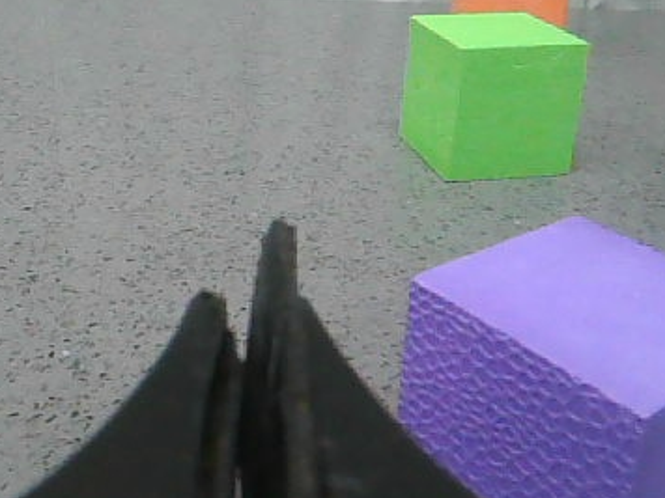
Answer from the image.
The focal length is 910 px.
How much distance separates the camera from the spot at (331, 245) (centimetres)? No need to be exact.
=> roughly 35 centimetres
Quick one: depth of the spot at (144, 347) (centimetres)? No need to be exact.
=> roughly 28 centimetres
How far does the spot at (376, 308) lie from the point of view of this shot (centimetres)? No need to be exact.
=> roughly 31 centimetres
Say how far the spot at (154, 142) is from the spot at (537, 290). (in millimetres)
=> roughly 266 millimetres
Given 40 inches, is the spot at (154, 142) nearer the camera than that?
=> yep
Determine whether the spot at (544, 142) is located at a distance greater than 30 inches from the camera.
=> nope
